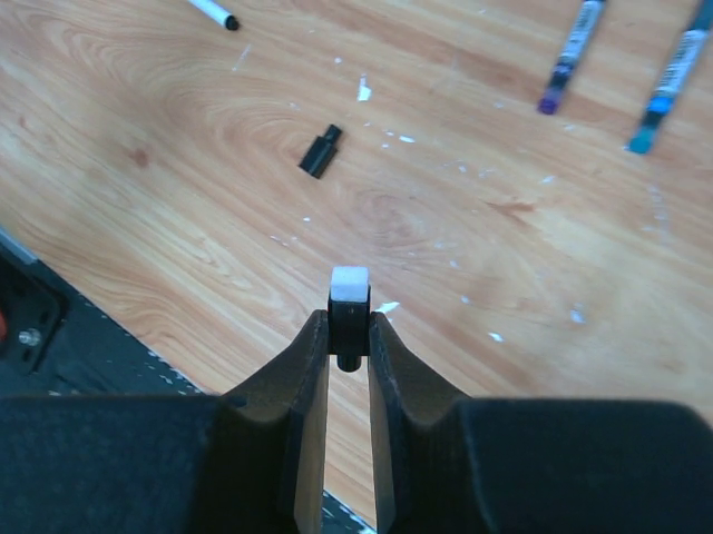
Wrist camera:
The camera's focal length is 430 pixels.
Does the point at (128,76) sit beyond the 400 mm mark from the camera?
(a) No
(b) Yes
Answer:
a
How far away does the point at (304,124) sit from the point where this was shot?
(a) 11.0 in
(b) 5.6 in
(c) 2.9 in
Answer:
a
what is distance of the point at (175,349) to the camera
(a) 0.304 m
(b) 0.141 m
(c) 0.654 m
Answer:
a
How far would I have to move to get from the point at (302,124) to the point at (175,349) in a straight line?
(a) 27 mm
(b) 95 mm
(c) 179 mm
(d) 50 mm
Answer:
c
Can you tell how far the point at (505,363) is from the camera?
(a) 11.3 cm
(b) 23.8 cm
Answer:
b
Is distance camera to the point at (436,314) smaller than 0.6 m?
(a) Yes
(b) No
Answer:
a
